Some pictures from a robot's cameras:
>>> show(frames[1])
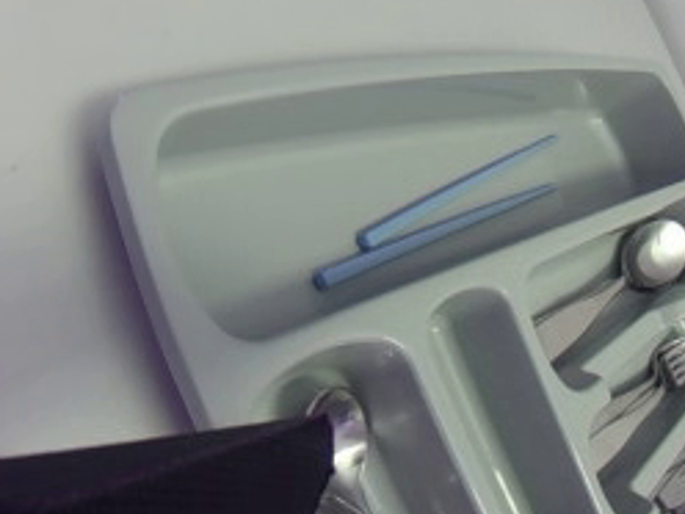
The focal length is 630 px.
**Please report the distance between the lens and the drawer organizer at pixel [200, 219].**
213 mm.

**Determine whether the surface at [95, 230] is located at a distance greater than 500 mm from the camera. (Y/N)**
N.

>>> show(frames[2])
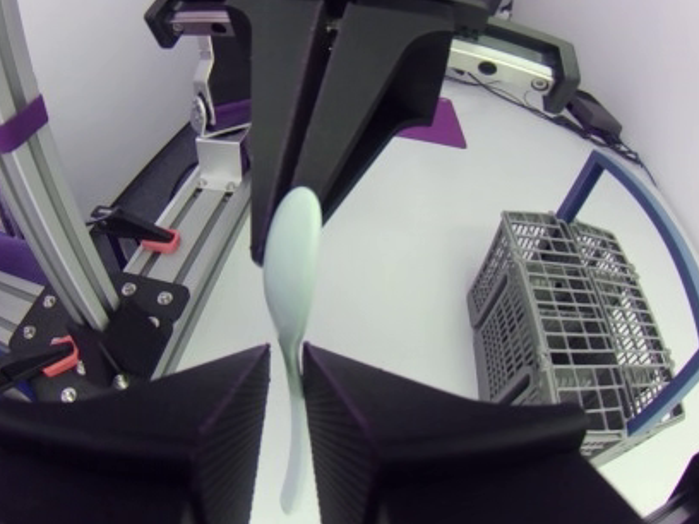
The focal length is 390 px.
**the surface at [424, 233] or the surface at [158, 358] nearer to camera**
The surface at [158, 358].

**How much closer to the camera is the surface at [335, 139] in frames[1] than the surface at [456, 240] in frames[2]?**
244 mm.

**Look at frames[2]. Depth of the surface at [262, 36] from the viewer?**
95 mm.

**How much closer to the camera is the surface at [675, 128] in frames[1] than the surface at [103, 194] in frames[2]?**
1216 mm.

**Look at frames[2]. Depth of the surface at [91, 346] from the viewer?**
238 mm.

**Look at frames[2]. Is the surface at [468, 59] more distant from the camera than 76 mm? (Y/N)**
Y.

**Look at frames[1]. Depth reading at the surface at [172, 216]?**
207 mm.

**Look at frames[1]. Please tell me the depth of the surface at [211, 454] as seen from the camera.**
72 mm.

